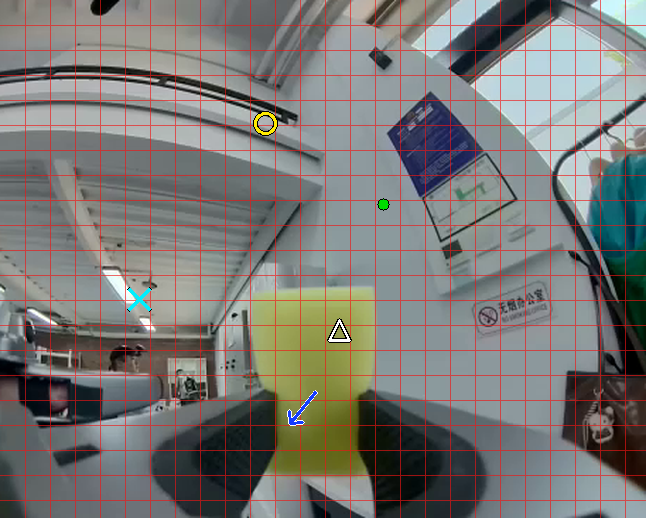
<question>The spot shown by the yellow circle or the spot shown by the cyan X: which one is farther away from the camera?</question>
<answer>spot shown by the cyan X</answer>
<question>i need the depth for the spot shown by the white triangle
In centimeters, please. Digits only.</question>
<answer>10.1</answer>
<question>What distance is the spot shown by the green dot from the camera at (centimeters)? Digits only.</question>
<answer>106.6</answer>
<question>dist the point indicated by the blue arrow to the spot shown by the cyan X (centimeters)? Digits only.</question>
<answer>477.8</answer>
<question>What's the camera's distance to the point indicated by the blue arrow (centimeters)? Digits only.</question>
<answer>8.8</answer>
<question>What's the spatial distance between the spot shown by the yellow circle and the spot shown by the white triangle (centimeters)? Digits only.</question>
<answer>174.2</answer>
